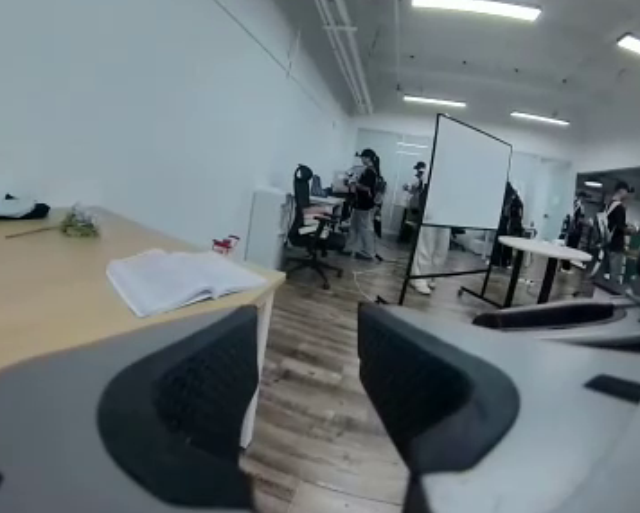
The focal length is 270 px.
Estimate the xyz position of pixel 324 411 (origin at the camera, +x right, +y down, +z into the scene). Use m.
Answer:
(0.026, 0.764, 1.330)

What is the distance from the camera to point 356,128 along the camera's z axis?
5.030 m

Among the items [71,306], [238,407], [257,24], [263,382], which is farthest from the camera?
[257,24]

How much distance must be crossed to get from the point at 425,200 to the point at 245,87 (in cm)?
175.0

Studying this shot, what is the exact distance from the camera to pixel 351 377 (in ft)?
5.276

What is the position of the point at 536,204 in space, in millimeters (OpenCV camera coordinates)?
(4647, -833, 4940)

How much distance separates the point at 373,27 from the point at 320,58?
1.305 meters

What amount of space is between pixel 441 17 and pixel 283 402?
4887 millimetres

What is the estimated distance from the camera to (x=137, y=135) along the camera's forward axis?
1149 millimetres

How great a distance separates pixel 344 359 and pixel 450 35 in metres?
4.875

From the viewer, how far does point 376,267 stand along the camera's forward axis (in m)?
3.678

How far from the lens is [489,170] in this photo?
7.589 feet

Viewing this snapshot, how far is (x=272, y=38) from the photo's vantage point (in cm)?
196.8

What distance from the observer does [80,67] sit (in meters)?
0.705

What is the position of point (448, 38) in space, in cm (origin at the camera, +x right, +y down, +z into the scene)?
(228.2, -349.9, 335.4)

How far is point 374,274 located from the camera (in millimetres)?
3387

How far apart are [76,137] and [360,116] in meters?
5.106

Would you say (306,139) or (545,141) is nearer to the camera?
(306,139)

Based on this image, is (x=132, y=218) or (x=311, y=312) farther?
(x=311, y=312)

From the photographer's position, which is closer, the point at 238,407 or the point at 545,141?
the point at 238,407

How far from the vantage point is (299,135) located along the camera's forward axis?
10.568 ft

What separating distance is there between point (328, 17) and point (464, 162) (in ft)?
6.647

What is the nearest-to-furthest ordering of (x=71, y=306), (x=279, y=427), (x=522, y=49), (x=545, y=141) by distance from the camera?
(x=71, y=306), (x=279, y=427), (x=522, y=49), (x=545, y=141)
